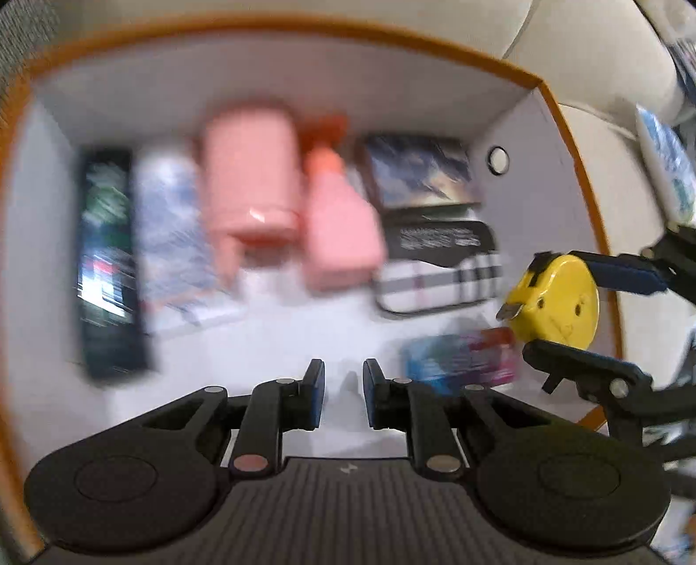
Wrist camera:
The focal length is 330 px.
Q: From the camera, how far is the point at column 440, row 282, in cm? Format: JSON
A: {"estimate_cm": 20.2}
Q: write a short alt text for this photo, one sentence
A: a robot gripper over a white box of assorted items, with a second gripper holding something yellow.
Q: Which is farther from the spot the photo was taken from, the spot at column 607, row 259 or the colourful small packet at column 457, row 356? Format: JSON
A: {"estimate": "colourful small packet at column 457, row 356"}
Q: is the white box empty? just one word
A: no
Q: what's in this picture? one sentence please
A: a black gripper points into a white box with an orange-brown rim that holds pink bottles, a dark package and some small packs, while another gripper at the right holds a small yellow object.
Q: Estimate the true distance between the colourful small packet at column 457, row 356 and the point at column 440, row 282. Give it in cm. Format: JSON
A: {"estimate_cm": 4.9}
